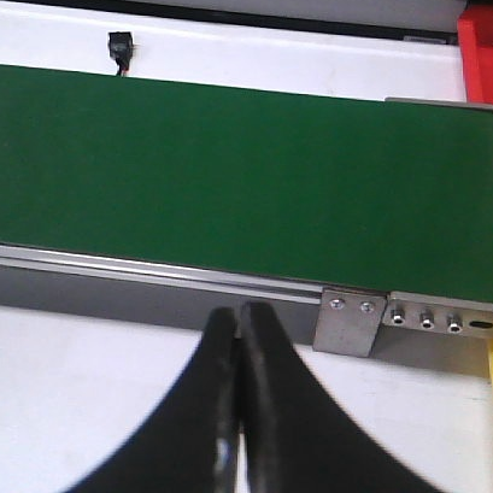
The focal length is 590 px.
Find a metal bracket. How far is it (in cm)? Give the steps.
Pixel: (350, 315)
Edges: (319, 317), (379, 325)
Size in the image = sqrt((379 - 319)**2 + (325 - 317)**2) = 61 px
Actual size ~ 3.3 cm
Distance = focal length * actual size / size in the image = 590 * 3.3 / 61 = 31.9 cm
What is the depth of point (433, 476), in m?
0.316
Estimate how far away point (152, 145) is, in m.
0.376
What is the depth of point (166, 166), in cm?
36.4
